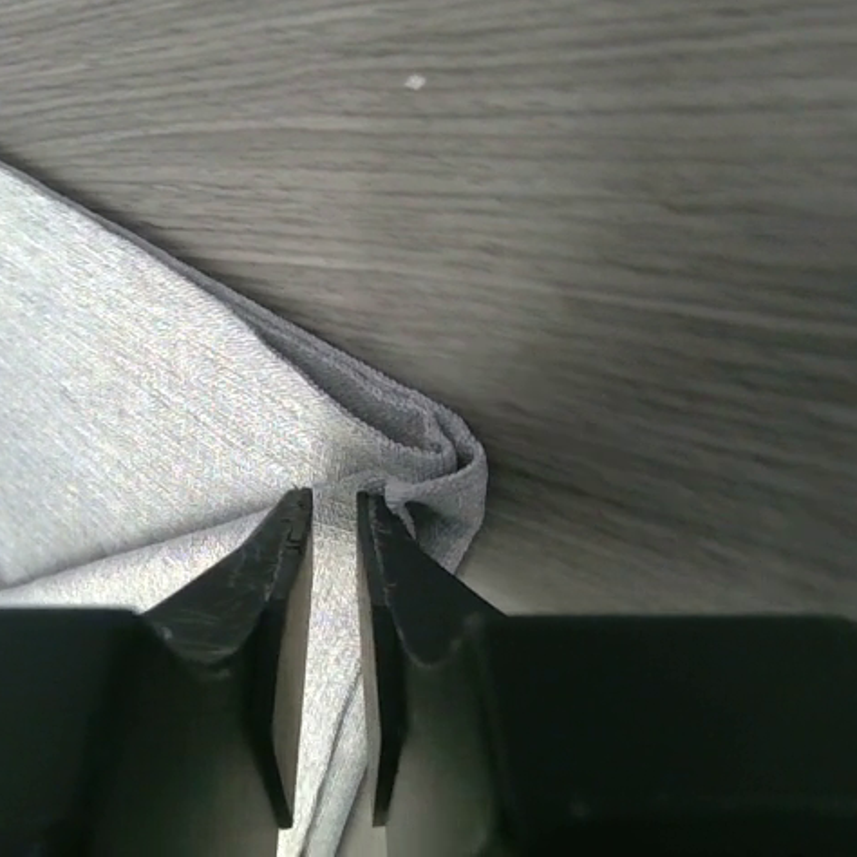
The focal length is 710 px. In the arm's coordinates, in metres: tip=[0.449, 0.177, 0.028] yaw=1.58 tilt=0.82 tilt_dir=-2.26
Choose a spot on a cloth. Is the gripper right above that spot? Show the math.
Cloth: at (114, 413)
Going straight down, the gripper lands at: (345, 499)
Error right in the image ≈ -0.089 m
Error up in the image ≈ -0.003 m
Image right, in the arm's axes = (cos(yaw), sin(yaw)) = (cos(1.58), sin(1.58)) = (-0.009, 1.000)
Image up, in the arm's axes = (-sin(yaw), cos(yaw)) = (-1.000, -0.009)
Move = error right × image right + error up × image up = -0.089 × (-0.009, 1.000) + (-0.003) × (-1.000, -0.009) = (0.004, -0.089) m
Goal = tip + move = (0.449, 0.177) + (0.004, -0.089) = (0.453, 0.088) m
Distance to move = √(0.004² + (-0.089)²) = 0.089 m
Lined up (within 0.02 m)? 0.089 ≥ 0.02, so no
